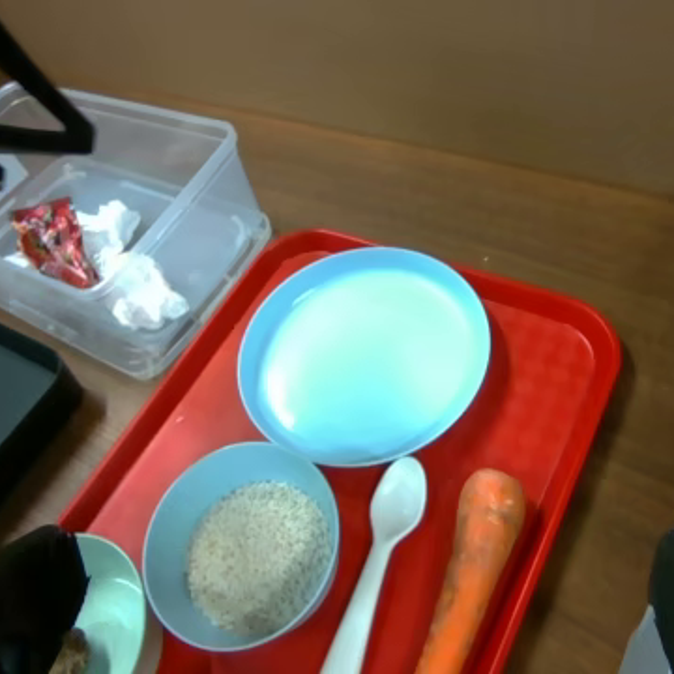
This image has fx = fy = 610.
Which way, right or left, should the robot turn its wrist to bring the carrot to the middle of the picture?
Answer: Right.
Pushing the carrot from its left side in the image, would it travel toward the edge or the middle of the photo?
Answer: The edge.
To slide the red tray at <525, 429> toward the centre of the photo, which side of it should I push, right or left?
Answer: Right.
